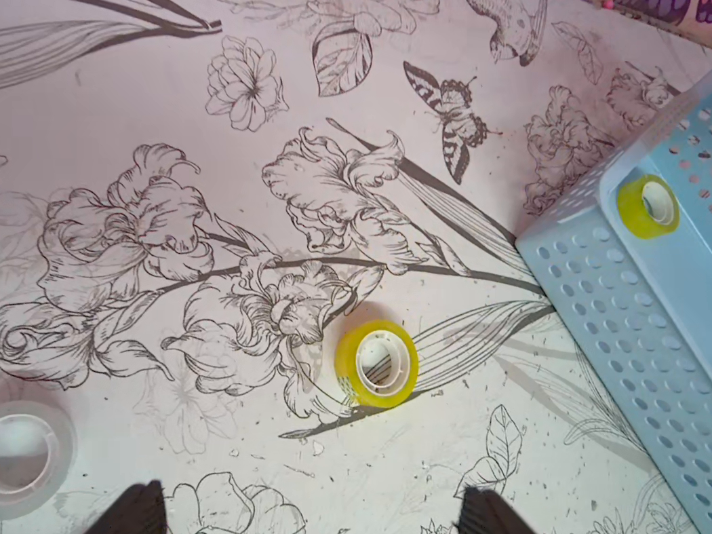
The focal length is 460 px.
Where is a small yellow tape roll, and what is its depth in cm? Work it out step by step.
Location: (375, 351)
Opposite edges: (335, 364), (418, 364)
Span in pixels = 418 - 335 = 83 px
Physical span ≈ 5.1 cm
Depth = focal length × physical span / span in pixels = 460 × 5.1 / 83 = 28.3 cm
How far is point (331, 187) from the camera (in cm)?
30.6
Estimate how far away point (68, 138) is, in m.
0.259
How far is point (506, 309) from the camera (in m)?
0.327
